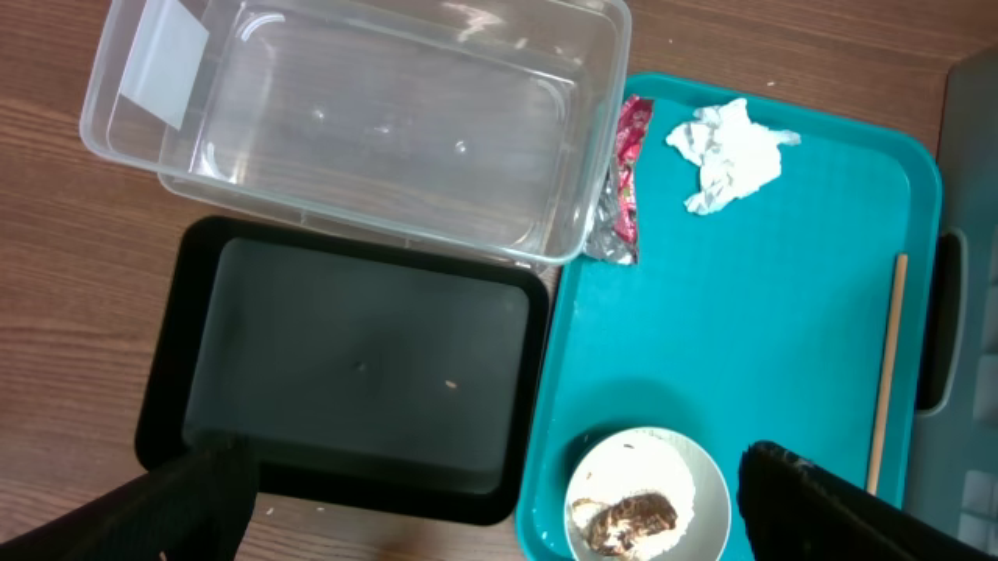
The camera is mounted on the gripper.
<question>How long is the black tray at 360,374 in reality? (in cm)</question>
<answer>27.7</answer>
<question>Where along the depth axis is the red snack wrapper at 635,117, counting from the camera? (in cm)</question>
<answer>39.4</answer>
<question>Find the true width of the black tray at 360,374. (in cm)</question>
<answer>19.7</answer>
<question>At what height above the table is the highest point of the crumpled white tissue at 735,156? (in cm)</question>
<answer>3.4</answer>
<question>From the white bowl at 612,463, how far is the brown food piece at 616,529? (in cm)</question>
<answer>4.7</answer>
